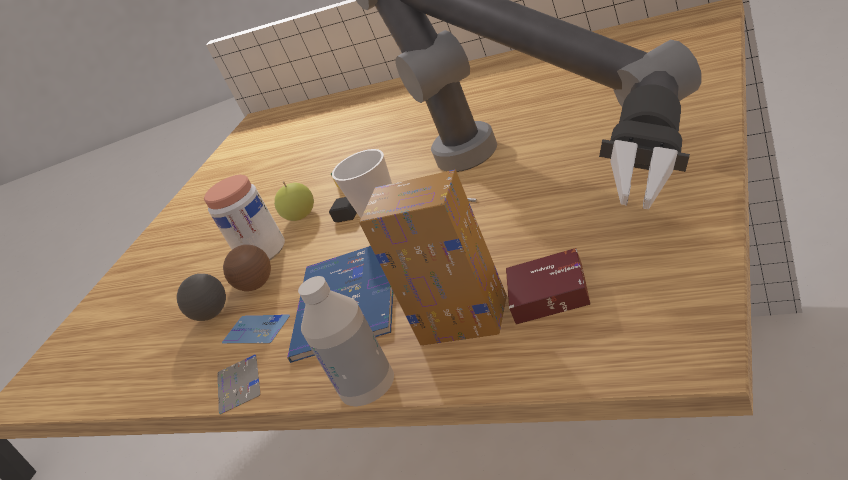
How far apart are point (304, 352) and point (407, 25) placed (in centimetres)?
48.8

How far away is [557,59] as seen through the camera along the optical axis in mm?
1092

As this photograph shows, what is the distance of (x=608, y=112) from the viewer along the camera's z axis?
4.046 feet

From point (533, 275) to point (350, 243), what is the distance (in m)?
0.35

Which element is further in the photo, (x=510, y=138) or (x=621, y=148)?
(x=510, y=138)

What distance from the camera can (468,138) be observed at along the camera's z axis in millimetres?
1244

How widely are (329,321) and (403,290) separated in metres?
0.10

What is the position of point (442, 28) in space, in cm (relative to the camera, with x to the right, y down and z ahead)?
(3.5, -40.5, 158.7)

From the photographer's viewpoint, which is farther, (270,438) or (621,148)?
(270,438)

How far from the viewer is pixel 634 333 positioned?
2.739 ft

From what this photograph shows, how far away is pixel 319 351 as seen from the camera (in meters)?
0.86

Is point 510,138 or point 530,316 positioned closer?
point 530,316

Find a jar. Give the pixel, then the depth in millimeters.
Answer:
(243, 215), 1198 millimeters

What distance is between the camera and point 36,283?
134.22 inches

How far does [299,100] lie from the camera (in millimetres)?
1785

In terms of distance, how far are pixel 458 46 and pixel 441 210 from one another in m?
0.43

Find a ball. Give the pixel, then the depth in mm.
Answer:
[246, 267], 1149 mm

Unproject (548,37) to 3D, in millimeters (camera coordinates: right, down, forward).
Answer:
(163, -265, 1085)

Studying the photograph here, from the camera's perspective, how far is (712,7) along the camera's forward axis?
1399 mm
